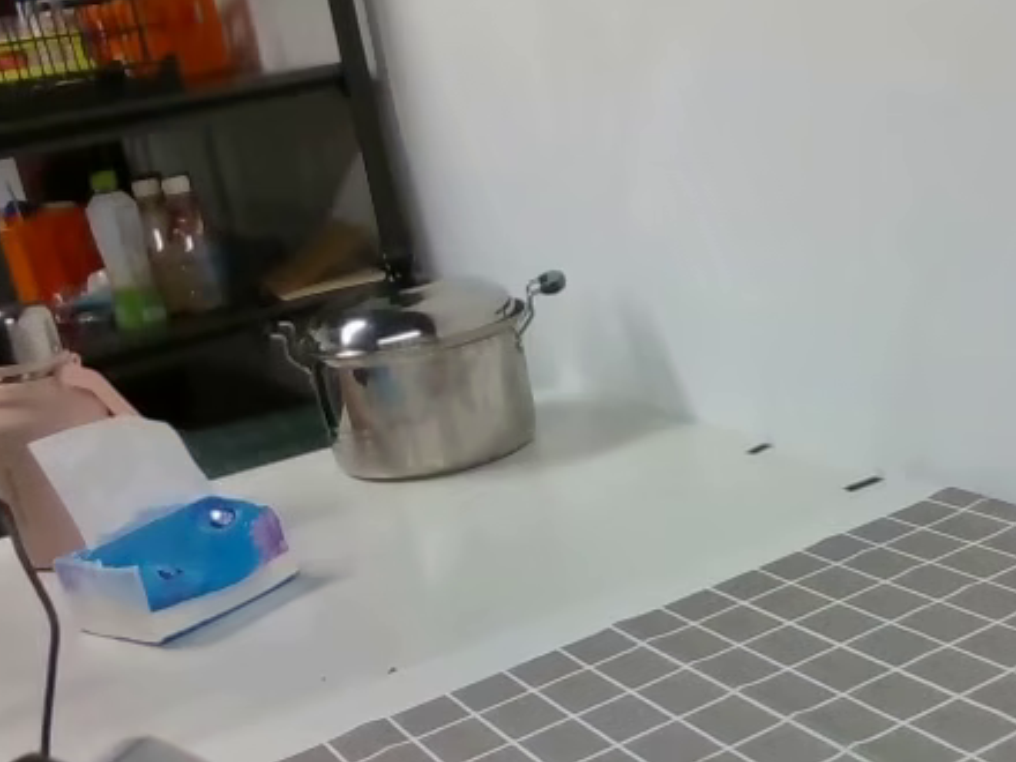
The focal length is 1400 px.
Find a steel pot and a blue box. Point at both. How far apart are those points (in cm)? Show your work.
Steel pot: at (423, 379), depth ≈ 134.3 cm
Blue box: at (169, 553), depth ≈ 106.2 cm
Gap in the image plane ≈ 22.6 cm
Depth gap = 134.3 − 106.2 = 28.1 cm
Straight-line distance = √(gap in the image plane² + depth gap²) = √(22.6² + 28.1²) = 36.1 cm
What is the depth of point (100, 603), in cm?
104.6
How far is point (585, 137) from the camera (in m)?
1.421
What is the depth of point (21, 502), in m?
1.159
